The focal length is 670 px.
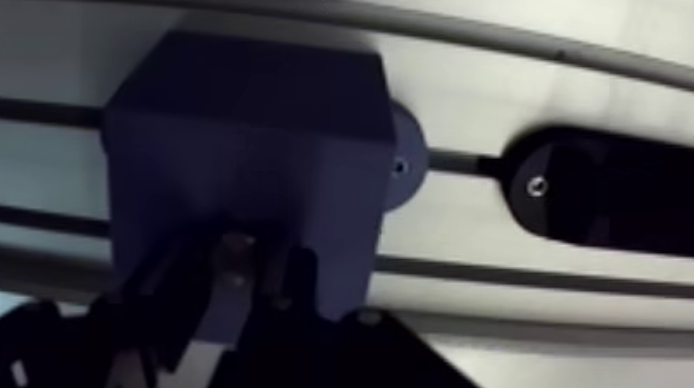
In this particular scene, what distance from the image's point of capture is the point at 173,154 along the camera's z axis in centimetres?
16.5

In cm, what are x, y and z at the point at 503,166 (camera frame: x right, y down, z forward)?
(5.9, -1.0, 24.7)

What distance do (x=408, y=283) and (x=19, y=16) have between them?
7.38 inches

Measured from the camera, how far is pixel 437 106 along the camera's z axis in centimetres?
23.5

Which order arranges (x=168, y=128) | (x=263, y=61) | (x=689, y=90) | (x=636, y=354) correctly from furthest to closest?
(x=636, y=354)
(x=689, y=90)
(x=263, y=61)
(x=168, y=128)

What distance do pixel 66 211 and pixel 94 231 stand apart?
16 mm

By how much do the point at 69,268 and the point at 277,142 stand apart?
15.6 centimetres

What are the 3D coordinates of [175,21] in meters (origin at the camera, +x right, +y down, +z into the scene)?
(-0.059, -0.059, 0.218)

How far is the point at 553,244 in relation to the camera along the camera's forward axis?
26.5 centimetres

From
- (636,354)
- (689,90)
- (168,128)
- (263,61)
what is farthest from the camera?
(636,354)

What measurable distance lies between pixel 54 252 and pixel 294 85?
5.79 inches

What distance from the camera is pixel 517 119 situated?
0.24 metres

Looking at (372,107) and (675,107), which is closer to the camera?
(372,107)

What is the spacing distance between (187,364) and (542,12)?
0.691 ft

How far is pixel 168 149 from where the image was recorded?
164 millimetres

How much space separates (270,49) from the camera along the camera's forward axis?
215 millimetres

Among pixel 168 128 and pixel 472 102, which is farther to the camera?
pixel 472 102

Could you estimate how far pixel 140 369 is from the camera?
12.9 centimetres

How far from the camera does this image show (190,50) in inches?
8.05

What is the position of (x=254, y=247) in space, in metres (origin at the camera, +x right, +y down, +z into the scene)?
(-0.024, 0.014, 0.173)

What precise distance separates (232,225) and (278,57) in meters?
0.06

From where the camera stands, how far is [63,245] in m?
0.27

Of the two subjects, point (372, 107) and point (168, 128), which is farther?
point (372, 107)
